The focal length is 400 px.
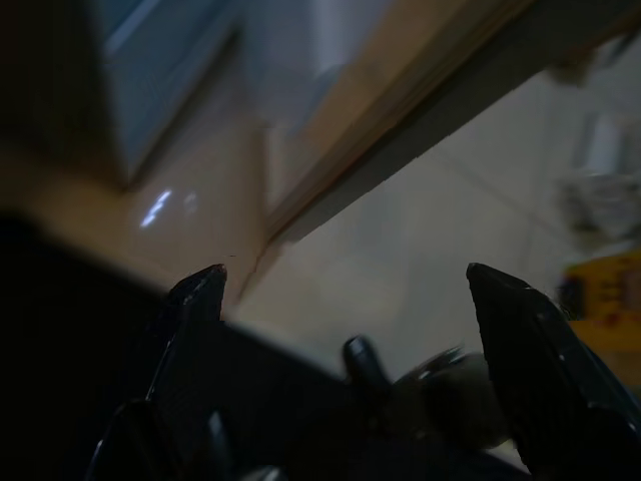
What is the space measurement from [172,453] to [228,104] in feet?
2.499

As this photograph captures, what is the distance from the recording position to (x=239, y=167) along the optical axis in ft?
2.431

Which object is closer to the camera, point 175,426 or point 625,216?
point 175,426

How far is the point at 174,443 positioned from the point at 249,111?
756 mm

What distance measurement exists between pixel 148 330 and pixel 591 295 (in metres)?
1.106

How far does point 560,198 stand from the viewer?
997 mm

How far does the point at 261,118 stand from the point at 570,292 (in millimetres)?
847

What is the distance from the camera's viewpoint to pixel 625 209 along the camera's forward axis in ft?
3.430

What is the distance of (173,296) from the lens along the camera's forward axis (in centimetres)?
9.1

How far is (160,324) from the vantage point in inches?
3.15

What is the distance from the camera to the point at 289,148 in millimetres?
773

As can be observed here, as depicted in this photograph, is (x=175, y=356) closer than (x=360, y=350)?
Yes

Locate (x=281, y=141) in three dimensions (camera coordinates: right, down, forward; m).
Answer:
(-0.079, -0.191, 0.774)

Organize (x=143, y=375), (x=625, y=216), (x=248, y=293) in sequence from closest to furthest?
(x=143, y=375) → (x=248, y=293) → (x=625, y=216)

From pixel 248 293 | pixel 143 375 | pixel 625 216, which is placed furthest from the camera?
pixel 625 216

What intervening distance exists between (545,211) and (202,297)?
104.2cm

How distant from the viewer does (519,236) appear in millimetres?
909

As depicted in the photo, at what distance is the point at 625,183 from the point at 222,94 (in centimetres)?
103.6

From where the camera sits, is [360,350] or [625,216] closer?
[360,350]

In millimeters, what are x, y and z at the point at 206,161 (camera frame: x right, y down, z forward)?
(-212, -144, 731)

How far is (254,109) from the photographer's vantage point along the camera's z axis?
76.7 centimetres

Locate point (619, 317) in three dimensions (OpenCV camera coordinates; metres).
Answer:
(0.669, 0.173, 0.901)

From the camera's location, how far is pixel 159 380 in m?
0.069
